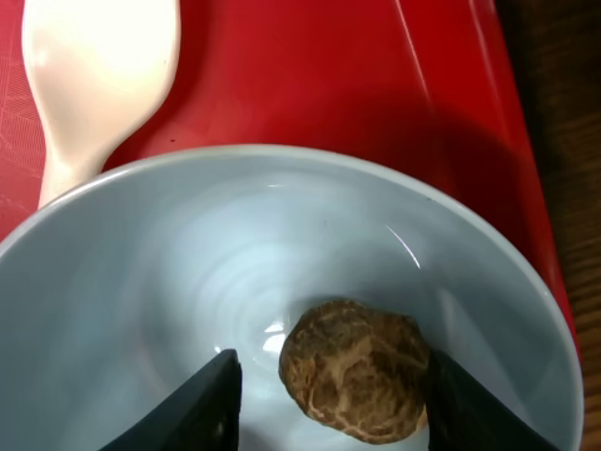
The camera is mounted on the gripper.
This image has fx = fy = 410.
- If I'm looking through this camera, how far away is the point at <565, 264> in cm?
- 11.3 centimeters
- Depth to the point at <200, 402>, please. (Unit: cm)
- 7.1 centimeters
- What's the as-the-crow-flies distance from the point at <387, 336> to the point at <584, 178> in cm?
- 6.9 centimeters
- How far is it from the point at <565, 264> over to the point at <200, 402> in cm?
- 10.5 centimeters
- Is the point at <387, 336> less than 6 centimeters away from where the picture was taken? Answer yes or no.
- No
